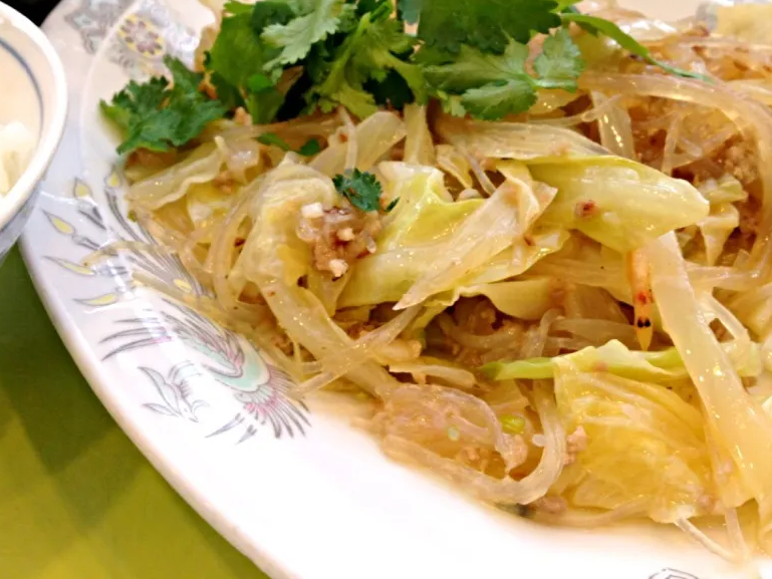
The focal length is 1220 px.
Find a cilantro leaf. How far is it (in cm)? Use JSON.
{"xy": [476, 8], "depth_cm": 24.3}
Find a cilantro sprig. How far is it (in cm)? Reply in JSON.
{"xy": [382, 51], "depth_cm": 24.4}
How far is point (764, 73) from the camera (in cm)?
26.8
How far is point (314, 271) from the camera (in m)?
0.228
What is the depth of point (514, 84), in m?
0.238
